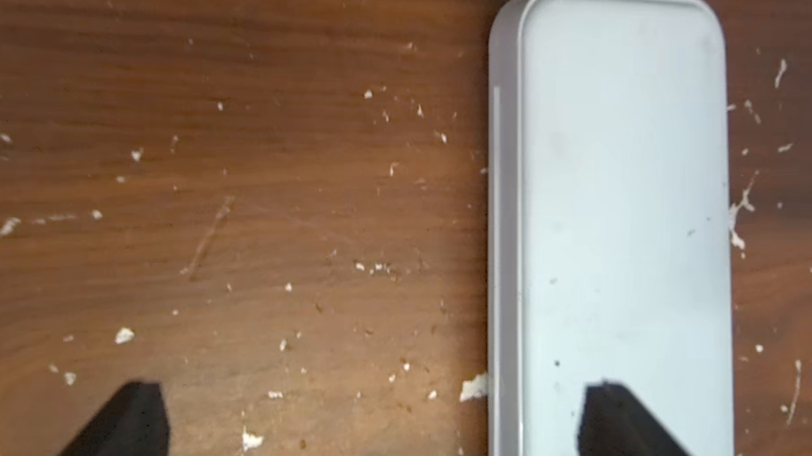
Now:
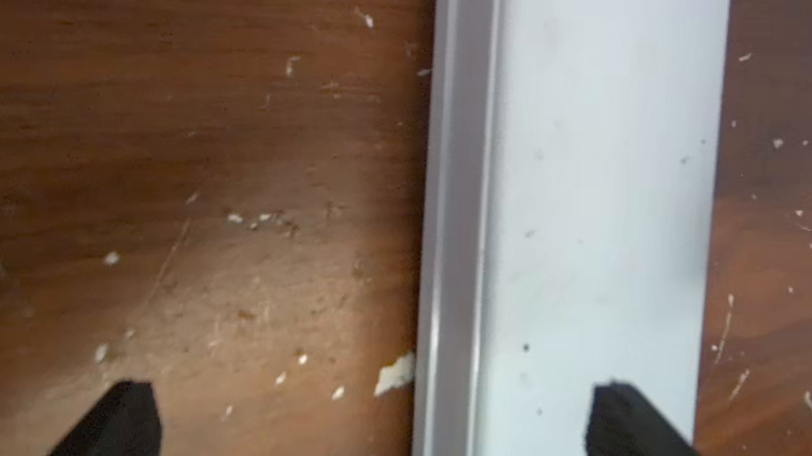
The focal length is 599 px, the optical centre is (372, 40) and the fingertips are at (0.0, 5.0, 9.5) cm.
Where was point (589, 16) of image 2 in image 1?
[589, 130]
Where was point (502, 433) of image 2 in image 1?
[541, 426]
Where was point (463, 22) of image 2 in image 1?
[503, 138]
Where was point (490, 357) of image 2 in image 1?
[529, 368]
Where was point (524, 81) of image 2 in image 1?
[542, 176]
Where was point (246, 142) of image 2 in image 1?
[366, 218]
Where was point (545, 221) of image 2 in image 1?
[566, 273]
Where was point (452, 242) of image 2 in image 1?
[504, 289]
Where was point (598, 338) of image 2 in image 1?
[621, 363]
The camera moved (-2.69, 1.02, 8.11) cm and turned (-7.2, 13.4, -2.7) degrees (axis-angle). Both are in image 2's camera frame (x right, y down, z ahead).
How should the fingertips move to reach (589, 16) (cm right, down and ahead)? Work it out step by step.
Match in image 1: (589, 130)
Lens distortion: small
Without the rotation = (589, 130) rotated by (7.2, -13.4, 2.7) degrees = (436, 57)
Disparity in x = 436 - 589 = -153 px
Pixels from centre = 436 - 372 = 64 px
Depth = (focal length × move right - pixels from centre × move ahead) / disparity = (599 × (-2.69) - 64 × 8.11) / (-153) = (-1611.31 - 519.04) / (-153) = -2130.35 / (-153) = 13.9 cm
Right of the camera = (x - centre x) × depth / focal length = (589 - 372) × 13.9 / 599 = 5.0 cm
Down from the camera = (y - centre y) × depth / focal length = (16 - 40) × 13.9 / 599 = -0.6 cm
Offset = (right, down, depth) - fingertips = (5.0, -0.6, 13.9) - (0.0, 5.0, 9.5) = (5.0, -5.6, 4.4) cm
Between the fingers? no
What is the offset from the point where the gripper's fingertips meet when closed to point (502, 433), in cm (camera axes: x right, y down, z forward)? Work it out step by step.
Match in image 1: (541, 426)
Lens distortion: small
Without the rotation = (541, 426) rotated by (7.2, -13.4, 2.7) degrees = (376, 320)
Disparity in x = 376 - 502 = -126 px
Pixels from centre = 376 - 372 = 4 px
Depth = (focal length × move right - pixels from centre × move ahead) / disparity = (599 × (-2.69) - 4 × 8.11) / (-126) = (-1611.31 - 32.44) / (-126) = -1643.75 / (-126) = 13.0 cm
Right of the camera ≈ 2.8 cm
Down from the camera ≈ 8.0 cm
Offset = (right, down, depth) - fingertips = (2.8, 8.0, 13.0) - (0.0, 5.0, 9.5) = (2.8, 3.0, 3.5) cm
Between the fingers? no
